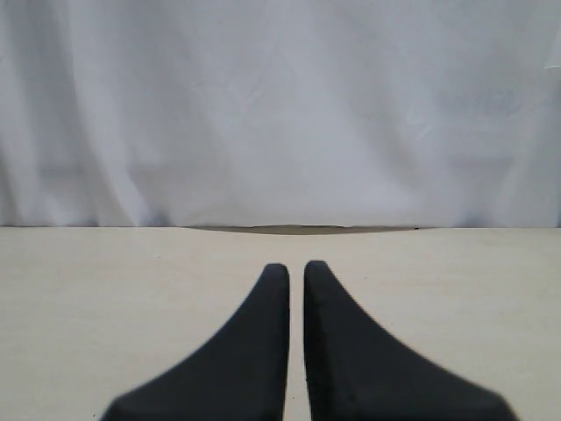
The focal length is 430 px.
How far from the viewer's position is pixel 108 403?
1.292 ft

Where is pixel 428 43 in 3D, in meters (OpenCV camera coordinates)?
(0.205, -0.206, 0.599)

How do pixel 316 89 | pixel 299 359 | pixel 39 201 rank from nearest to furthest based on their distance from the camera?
pixel 299 359, pixel 316 89, pixel 39 201

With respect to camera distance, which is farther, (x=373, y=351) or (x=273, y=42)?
(x=273, y=42)

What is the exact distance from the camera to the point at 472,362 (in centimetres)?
42.8

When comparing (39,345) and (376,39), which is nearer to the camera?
(39,345)

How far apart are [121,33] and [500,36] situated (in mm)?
528

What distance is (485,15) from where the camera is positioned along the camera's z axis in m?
0.582

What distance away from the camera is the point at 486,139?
2.132 ft

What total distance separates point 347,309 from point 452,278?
1.771 ft

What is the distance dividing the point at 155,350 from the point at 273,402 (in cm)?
44.6

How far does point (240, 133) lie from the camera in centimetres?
67.0

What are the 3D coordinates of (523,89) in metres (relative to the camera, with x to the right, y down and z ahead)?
(0.346, -0.146, 0.619)

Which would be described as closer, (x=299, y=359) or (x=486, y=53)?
(x=299, y=359)

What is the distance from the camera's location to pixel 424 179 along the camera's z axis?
26.74 inches

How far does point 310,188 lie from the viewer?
69.6 centimetres

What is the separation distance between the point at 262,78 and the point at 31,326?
434 millimetres

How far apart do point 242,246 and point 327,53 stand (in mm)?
318

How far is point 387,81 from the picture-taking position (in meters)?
0.623

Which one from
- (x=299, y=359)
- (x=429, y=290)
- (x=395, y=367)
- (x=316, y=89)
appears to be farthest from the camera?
(x=316, y=89)

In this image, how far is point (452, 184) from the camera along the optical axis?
0.681 meters

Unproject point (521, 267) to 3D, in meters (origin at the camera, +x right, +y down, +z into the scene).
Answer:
(0.330, 0.103, 0.597)

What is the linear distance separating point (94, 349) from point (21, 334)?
96 mm
